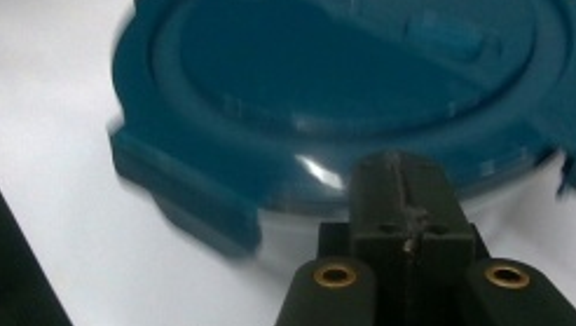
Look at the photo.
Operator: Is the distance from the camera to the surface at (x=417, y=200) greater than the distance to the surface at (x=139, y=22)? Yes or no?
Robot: No
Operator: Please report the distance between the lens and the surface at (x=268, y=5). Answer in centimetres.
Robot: 17
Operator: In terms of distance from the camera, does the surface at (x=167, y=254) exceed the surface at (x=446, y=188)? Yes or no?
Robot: Yes
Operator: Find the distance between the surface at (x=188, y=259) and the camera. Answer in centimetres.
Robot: 19
